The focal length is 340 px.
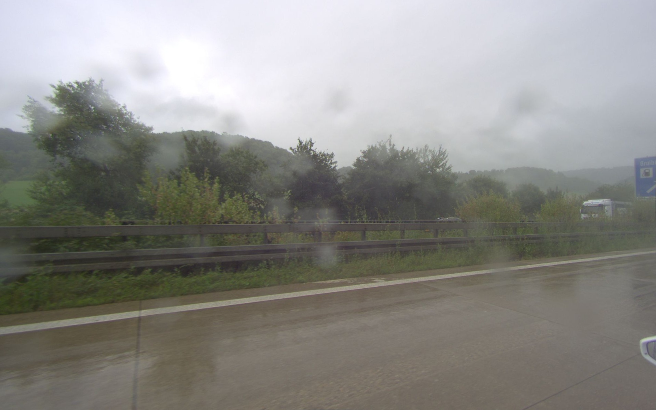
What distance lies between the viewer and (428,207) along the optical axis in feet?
143

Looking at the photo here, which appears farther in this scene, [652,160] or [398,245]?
[652,160]

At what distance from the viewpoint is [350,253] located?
26.1ft

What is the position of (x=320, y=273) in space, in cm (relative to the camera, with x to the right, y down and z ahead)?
(-22, 138, 727)

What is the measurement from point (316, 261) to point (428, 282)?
332cm

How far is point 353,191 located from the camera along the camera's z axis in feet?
128

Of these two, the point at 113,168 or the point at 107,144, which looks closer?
the point at 107,144

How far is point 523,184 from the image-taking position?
5638cm

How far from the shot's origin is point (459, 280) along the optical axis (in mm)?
9586

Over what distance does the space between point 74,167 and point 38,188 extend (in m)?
4.16

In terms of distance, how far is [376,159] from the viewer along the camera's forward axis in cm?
3859

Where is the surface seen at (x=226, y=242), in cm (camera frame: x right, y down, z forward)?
(-221, 71, 709)

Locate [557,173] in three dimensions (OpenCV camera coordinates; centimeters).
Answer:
(1671, -239, 2483)

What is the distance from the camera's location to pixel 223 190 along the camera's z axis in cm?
2921

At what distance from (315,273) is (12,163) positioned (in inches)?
1386

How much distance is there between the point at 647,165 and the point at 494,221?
54.1 ft

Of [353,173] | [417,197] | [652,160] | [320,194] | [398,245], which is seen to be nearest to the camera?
[398,245]

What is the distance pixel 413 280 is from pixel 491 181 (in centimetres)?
4791

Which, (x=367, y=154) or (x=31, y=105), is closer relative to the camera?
(x=31, y=105)

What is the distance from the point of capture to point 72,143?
1041 inches

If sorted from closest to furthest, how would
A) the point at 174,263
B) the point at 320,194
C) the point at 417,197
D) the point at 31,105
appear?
the point at 174,263
the point at 31,105
the point at 320,194
the point at 417,197

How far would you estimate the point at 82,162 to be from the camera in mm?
26547

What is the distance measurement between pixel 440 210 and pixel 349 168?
14.2 m
